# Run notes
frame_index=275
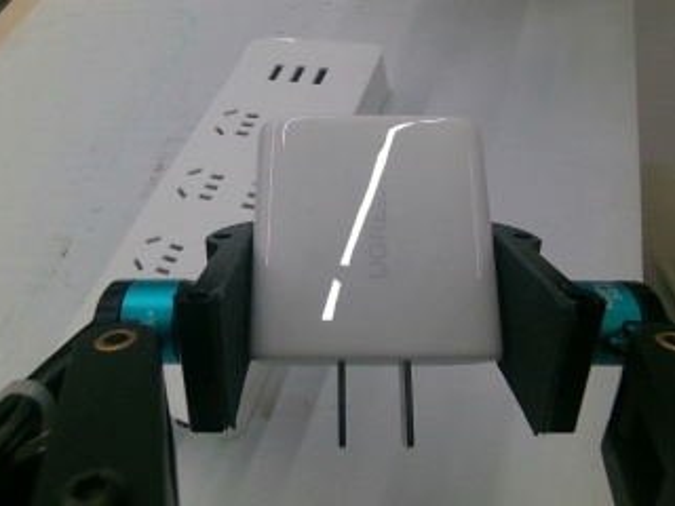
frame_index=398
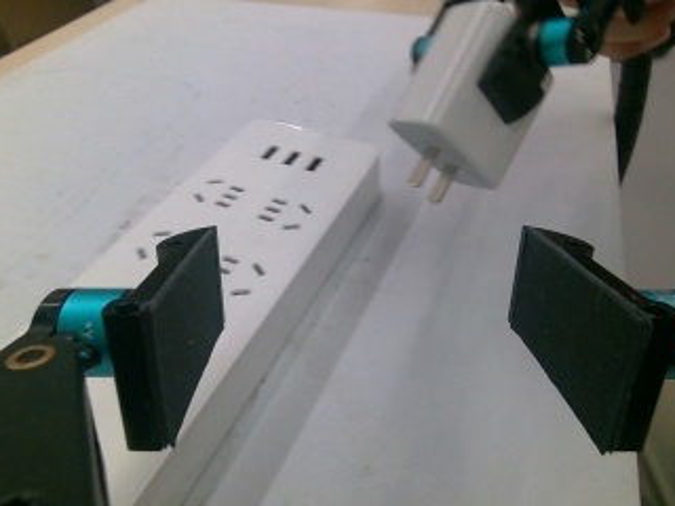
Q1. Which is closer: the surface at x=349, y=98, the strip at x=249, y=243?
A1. The strip at x=249, y=243.

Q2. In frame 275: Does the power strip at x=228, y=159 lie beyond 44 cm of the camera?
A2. No.

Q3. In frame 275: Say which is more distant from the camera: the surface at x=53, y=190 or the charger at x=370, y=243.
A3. The surface at x=53, y=190.

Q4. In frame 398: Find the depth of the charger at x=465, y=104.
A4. Around 15.4 cm.

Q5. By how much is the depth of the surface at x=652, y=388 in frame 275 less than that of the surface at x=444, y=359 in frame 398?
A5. 13.3 cm.

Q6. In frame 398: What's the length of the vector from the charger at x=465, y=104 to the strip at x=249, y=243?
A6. Around 10.7 cm.

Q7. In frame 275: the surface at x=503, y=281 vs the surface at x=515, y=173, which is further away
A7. The surface at x=515, y=173.

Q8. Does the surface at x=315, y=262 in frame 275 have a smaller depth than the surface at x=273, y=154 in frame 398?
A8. Yes.

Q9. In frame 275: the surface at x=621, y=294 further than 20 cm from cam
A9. No.

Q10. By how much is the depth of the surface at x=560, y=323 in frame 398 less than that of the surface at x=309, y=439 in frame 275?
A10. 9.4 cm.

